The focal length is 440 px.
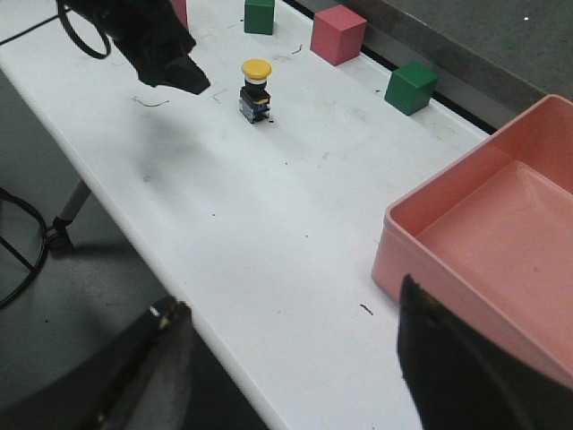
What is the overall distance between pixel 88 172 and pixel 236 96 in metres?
0.233

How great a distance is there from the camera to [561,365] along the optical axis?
1.046ft

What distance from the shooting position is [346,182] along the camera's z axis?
554 mm

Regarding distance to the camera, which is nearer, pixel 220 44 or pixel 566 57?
pixel 566 57

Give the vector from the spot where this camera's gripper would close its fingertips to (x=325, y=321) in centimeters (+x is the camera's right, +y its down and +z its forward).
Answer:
(3.8, 8.2, 31.6)

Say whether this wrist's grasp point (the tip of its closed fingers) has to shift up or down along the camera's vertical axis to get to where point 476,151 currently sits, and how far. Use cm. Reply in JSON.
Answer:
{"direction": "up", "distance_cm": 8.7}

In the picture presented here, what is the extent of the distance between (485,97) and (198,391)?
900mm

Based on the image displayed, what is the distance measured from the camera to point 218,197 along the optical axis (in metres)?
0.517

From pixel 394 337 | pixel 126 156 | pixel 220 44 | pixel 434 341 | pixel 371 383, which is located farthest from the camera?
pixel 220 44

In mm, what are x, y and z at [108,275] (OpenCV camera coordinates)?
(-494, 200, 1250)

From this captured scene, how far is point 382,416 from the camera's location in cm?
38.4

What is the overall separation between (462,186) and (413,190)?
0.123m

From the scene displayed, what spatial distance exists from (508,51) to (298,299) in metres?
0.447

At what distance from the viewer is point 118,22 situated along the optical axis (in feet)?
1.360

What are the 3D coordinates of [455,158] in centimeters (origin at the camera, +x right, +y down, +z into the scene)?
(23.1, -6.3, 59.7)

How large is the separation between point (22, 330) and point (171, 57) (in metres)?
1.001

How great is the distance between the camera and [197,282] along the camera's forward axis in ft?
1.459

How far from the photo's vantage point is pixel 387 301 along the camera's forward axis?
0.453 meters

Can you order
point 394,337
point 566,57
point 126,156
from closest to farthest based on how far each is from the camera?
point 394,337 < point 126,156 < point 566,57

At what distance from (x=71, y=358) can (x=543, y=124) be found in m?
1.114

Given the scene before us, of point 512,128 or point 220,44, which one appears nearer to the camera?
point 512,128

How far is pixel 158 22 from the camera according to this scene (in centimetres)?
41.8

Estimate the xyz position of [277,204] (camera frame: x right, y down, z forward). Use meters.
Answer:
(-0.008, 0.000, 0.519)

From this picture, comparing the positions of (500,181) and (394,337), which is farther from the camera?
(500,181)

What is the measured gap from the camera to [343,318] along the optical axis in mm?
436

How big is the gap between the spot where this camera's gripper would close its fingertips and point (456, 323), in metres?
0.042

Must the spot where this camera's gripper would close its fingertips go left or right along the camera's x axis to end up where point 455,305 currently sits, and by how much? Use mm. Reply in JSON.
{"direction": "right", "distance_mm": 142}
